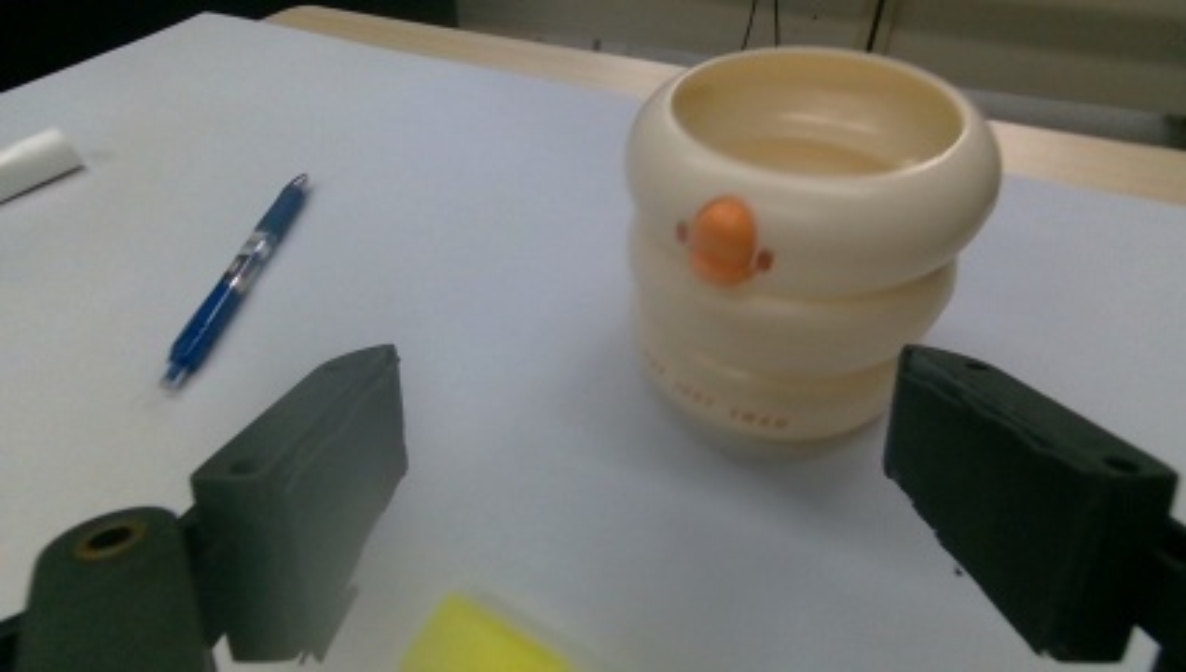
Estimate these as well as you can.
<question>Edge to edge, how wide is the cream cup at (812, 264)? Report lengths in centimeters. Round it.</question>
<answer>9</answer>
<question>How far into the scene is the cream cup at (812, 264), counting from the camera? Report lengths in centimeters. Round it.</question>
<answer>15</answer>
